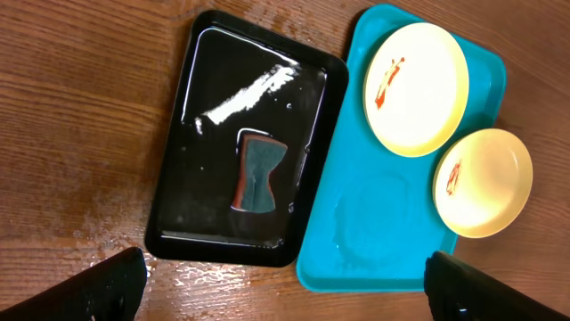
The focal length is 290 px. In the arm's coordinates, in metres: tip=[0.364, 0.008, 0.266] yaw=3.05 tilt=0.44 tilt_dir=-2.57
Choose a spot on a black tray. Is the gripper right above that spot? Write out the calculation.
Black tray: pixel (256, 74)
Going straight down, the gripper lands at: (204, 148)
Error right in the image ~ 0.062 m
Error up in the image ~ 0.087 m
Image right, in the arm's axes = (cos(yaw), sin(yaw)) = (cos(3.05), sin(3.05)) = (-0.996, 0.091)
Image up, in the arm's axes = (-sin(yaw), cos(yaw)) = (-0.091, -0.996)
Move = error right * image right + error up * image up = 0.062 * (-0.996, 0.091) + 0.087 * (-0.091, -0.996) = (-0.070, -0.081) m
New position = tip + move = (0.364, 0.008) + (-0.070, -0.081) = (0.294, -0.073) m
Distance to move = sqrt((-0.070)**2 + (-0.081)**2) = 0.107 m
Lined up (within 0.02 m)? 0.107 >= 0.02, so no
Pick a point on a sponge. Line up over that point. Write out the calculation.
Sponge: pixel (264, 151)
Going straight down, the gripper lands at: (204, 148)
Error right in the image ~ 0.073 m
Error up in the image ~ -0.006 m
Image right, in the arm's axes = (cos(yaw), sin(yaw)) = (cos(3.05), sin(3.05)) = (-0.996, 0.091)
Image up, in the arm's axes = (-sin(yaw), cos(yaw)) = (-0.091, -0.996)
Move = error right * image right + error up * image up = 0.073 * (-0.996, 0.091) + (-0.006) * (-0.091, -0.996) = (-0.072, 0.013) m
New position = tip + move = (0.364, 0.008) + (-0.072, 0.013) = (0.292, 0.021) m
Distance to move = sqrt((-0.072)**2 + 0.013**2) = 0.073 m
Lined up already (within 0.02 m)? 0.073 >= 0.02, so no
